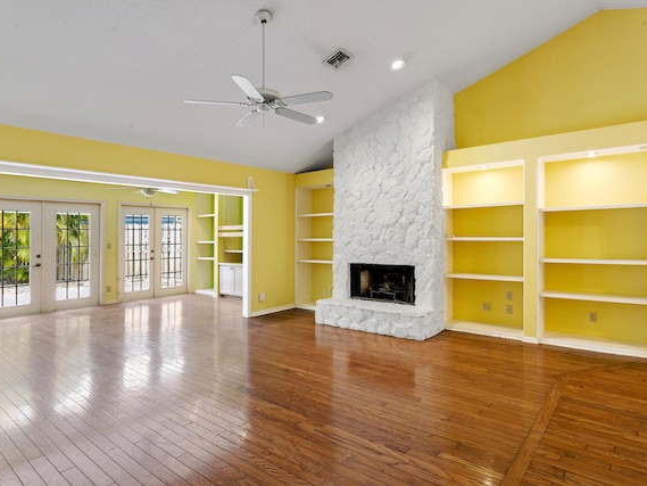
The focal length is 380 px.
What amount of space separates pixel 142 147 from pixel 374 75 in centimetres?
332

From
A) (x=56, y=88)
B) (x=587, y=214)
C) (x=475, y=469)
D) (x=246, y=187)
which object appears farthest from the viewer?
(x=246, y=187)

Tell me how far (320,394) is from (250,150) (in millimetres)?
4189

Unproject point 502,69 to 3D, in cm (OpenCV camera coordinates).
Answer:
(268, -259, 562)

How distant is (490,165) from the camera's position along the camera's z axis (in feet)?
17.6

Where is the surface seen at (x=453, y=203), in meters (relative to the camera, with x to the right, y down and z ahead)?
(2.08, -0.64, 6.03)

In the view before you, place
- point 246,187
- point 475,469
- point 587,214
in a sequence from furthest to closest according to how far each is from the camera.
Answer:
point 246,187, point 587,214, point 475,469

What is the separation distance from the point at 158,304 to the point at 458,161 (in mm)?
6652

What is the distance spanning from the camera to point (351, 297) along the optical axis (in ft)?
20.7

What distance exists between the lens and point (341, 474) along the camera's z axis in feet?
7.40

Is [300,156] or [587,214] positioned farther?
[300,156]

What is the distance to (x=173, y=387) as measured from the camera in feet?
11.9

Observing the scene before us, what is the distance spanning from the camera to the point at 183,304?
8.21m

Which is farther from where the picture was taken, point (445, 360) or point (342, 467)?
point (445, 360)

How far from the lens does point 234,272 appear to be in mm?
8982

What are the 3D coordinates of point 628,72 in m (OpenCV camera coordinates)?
(3.87, -2.17, 4.73)

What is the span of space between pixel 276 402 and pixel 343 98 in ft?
13.4

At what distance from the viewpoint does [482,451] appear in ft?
8.10

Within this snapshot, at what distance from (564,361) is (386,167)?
346 cm

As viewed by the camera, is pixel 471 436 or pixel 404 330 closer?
pixel 471 436

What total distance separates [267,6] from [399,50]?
1.82 m

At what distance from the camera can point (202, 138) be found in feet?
18.1

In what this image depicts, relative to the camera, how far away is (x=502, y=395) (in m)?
3.33
